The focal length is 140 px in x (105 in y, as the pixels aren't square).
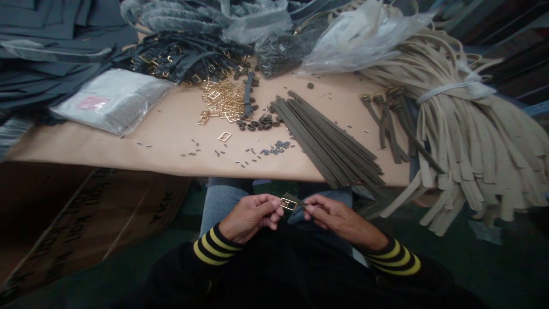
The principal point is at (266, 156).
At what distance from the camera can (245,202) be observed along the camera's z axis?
22.8 cm

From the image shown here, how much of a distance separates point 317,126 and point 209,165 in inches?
10.44

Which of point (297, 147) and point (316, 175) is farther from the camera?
point (297, 147)

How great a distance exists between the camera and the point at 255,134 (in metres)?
0.319

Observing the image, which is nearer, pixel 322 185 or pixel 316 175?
pixel 316 175

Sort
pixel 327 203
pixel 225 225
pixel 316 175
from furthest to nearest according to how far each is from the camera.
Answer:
pixel 316 175, pixel 327 203, pixel 225 225

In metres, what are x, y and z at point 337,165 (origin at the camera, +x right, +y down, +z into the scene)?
(0.146, 0.024, 0.278)

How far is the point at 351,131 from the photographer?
322mm

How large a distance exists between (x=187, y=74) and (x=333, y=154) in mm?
456

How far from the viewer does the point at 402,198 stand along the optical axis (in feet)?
0.878

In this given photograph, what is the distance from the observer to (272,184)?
1.011 m

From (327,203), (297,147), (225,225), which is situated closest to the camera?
(225,225)

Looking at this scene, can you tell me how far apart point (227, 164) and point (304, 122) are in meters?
0.220

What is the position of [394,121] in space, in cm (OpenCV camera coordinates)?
(31.9, -11.5, 33.7)

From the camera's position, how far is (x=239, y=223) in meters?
0.193

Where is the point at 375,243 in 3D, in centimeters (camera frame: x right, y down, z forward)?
(14.2, 15.1, 17.8)

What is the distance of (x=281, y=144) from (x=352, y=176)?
16.6 centimetres

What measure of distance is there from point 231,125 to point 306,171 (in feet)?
0.731

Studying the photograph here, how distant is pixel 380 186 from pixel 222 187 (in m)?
0.325

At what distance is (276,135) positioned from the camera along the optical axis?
0.318 m

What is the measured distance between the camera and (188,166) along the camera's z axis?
279 millimetres

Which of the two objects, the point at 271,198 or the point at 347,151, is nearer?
the point at 271,198

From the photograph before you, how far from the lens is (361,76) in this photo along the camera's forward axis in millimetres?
413
